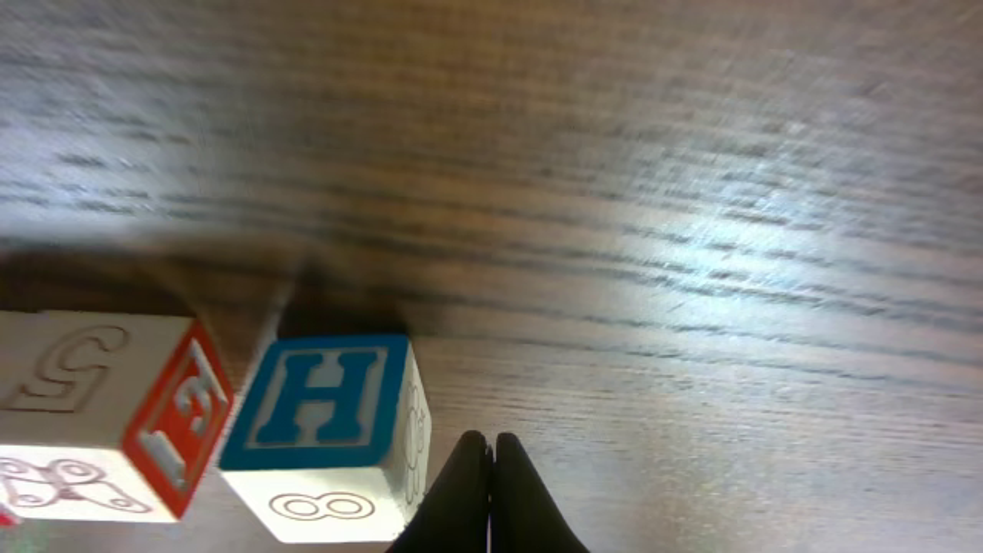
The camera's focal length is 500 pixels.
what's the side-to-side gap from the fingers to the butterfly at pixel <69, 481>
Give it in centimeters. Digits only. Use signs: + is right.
-7.0
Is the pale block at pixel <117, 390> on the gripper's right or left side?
left
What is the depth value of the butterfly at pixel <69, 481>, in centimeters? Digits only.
8.3
